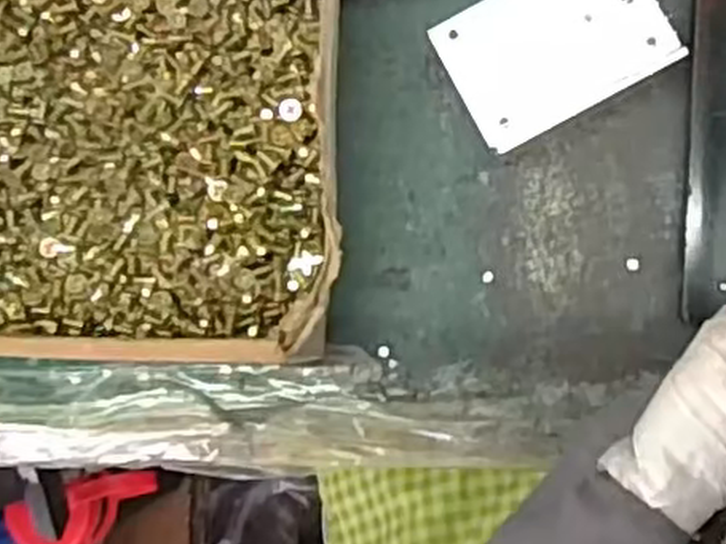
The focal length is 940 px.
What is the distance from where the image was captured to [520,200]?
31.6 centimetres

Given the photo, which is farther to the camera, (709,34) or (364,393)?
(364,393)

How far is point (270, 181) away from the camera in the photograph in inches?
12.32

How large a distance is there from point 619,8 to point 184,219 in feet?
0.51

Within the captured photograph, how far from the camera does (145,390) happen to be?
33.7cm

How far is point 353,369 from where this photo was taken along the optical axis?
1.066 feet

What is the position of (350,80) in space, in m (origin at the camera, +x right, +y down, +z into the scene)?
(-0.004, -0.068, 0.327)

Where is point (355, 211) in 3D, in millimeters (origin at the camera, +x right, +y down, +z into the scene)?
(-2, -22, 327)

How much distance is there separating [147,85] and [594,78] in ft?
0.50

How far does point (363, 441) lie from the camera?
329 millimetres

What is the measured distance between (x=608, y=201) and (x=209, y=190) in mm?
133

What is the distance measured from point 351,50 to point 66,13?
10.3 cm

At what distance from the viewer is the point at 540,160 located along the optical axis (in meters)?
0.32

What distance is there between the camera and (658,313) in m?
0.31

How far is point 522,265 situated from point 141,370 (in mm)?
137

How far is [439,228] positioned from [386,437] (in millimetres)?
73

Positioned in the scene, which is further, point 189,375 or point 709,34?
point 189,375

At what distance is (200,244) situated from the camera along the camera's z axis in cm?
31.1

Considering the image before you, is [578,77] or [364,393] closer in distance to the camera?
[578,77]

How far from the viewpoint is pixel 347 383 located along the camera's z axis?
325mm

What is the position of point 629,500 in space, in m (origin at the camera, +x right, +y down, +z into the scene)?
(0.054, 0.045, 0.192)
